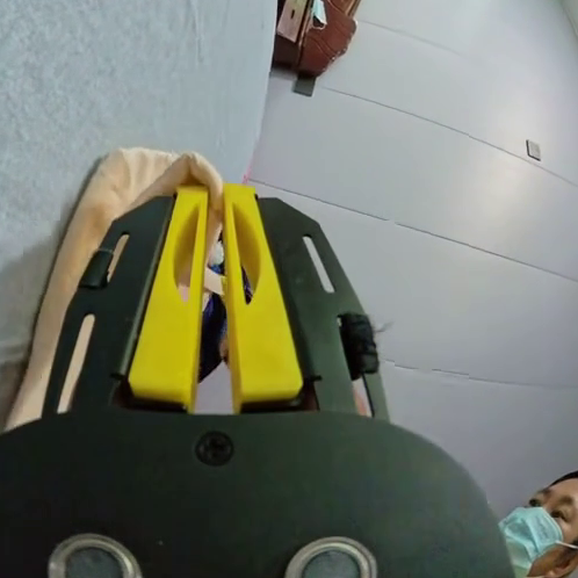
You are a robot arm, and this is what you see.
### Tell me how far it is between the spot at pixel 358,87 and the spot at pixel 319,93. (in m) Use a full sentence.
The distance separating the spot at pixel 358,87 and the spot at pixel 319,93 is roughly 0.26 meters.

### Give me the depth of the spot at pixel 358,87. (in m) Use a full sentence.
In camera coordinates, the spot at pixel 358,87 has a depth of 1.72 meters.

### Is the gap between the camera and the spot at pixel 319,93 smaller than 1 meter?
no

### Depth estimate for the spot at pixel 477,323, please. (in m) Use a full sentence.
The estimated depth of the spot at pixel 477,323 from the camera is 1.76 meters.

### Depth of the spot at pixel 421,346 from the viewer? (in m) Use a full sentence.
Along the camera's viewing axis, the spot at pixel 421,346 is 1.73 meters out.

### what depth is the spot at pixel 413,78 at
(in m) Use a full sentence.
The distance from the camera to the spot at pixel 413,78 is 1.77 meters.

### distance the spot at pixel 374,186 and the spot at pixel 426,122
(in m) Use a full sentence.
The spot at pixel 374,186 and the spot at pixel 426,122 are 0.59 meters apart.

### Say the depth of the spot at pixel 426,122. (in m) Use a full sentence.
Relative to the camera, the spot at pixel 426,122 sits at a depth of 1.77 meters.

